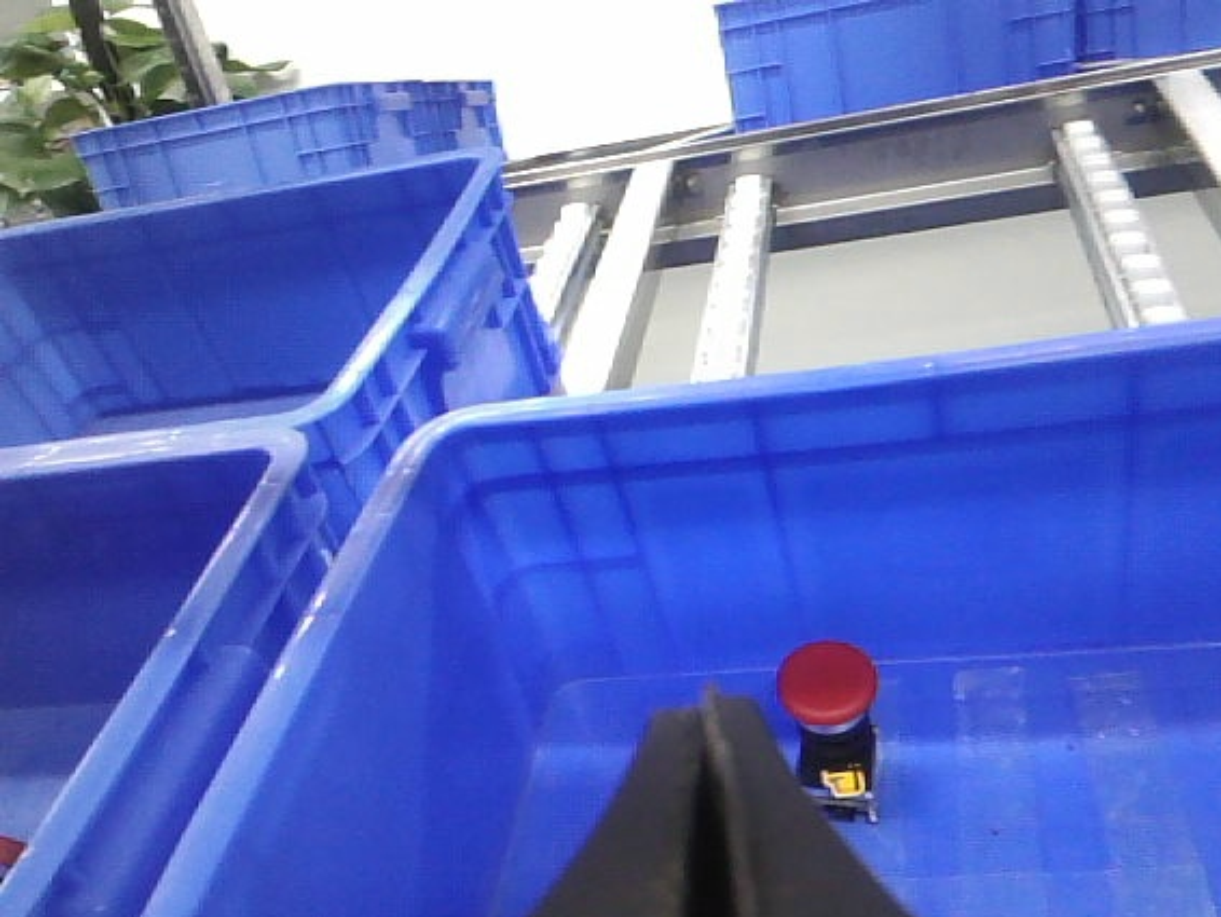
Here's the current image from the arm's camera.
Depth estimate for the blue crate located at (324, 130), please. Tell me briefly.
The blue crate located at (324, 130) lies at roughly 1471 millimetres from the camera.
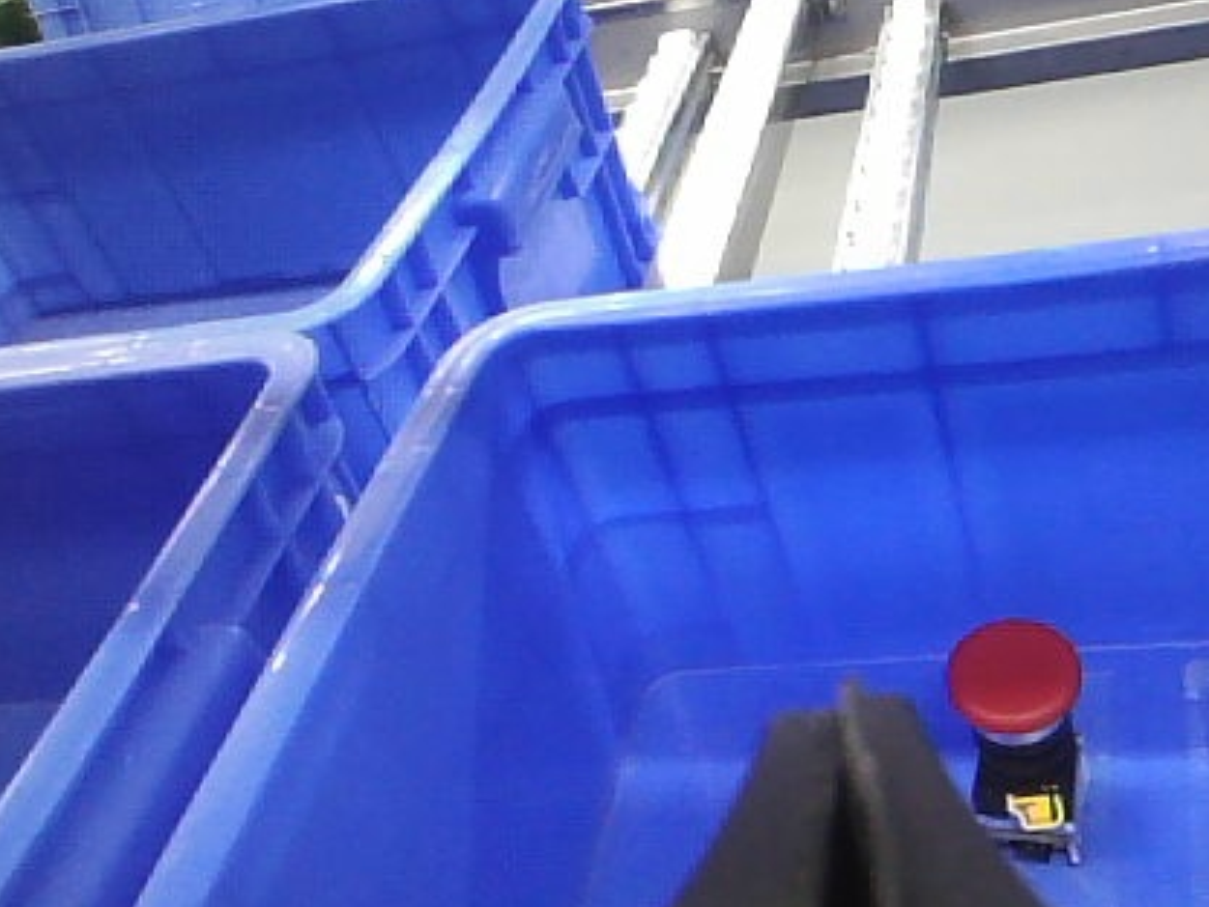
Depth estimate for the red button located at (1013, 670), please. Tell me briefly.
The red button located at (1013, 670) lies at roughly 403 millimetres from the camera.
